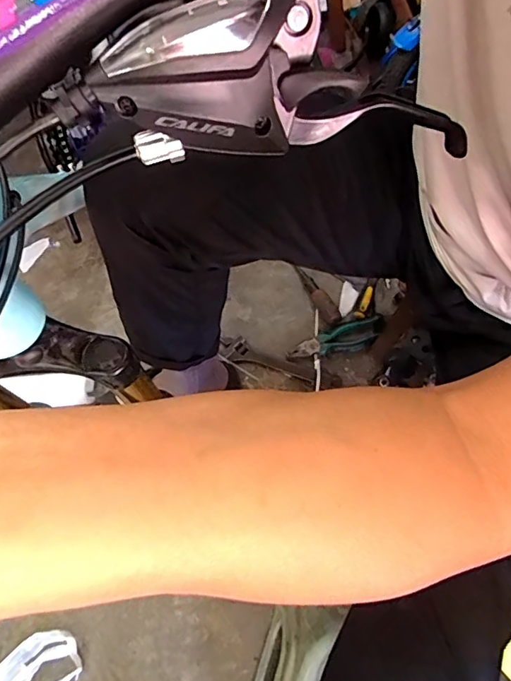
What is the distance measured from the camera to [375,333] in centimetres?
86.9

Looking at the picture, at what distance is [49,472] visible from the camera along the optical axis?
0.14 m

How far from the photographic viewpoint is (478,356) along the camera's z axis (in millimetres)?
474

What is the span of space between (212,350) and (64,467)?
50.7 centimetres

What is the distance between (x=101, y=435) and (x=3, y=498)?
34 millimetres

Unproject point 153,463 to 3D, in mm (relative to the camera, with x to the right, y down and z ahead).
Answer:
(-33, 39, 151)

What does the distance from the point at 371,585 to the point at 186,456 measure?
0.09 metres

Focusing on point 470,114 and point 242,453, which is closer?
point 242,453

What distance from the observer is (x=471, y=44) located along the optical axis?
260 millimetres

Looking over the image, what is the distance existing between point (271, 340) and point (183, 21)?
2.467ft

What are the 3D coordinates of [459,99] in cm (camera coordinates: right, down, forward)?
(13.0, -15.4, 29.6)

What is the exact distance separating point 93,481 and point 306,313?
0.79 meters

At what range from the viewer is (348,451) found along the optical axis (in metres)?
0.18

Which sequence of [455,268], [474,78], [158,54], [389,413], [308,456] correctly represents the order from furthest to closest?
[455,268] > [474,78] > [389,413] > [308,456] > [158,54]

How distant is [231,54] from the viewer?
149mm

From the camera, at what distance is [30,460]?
138 mm

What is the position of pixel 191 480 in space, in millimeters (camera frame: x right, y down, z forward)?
(-20, 45, 150)

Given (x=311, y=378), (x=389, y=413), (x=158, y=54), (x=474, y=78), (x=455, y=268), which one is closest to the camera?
(x=158, y=54)

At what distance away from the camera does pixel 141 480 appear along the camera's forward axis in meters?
0.15

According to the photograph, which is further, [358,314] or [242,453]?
[358,314]

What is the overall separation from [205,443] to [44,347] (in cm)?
24.2

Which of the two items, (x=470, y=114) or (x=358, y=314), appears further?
(x=358, y=314)

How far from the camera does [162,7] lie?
0.15 metres
